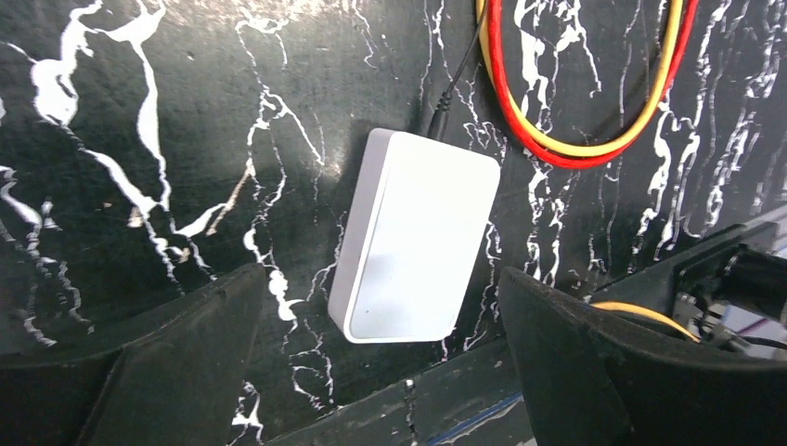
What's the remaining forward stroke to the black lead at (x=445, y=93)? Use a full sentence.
The gripper's remaining advance to be level with the black lead at (x=445, y=93) is 8.7 cm.

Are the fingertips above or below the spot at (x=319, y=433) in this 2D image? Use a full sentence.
The fingertips appear above the spot at (x=319, y=433) in the 2D image.

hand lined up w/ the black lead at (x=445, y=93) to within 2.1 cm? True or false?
False.

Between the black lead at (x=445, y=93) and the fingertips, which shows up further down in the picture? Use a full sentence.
In the picture, the fingertips appear further down.

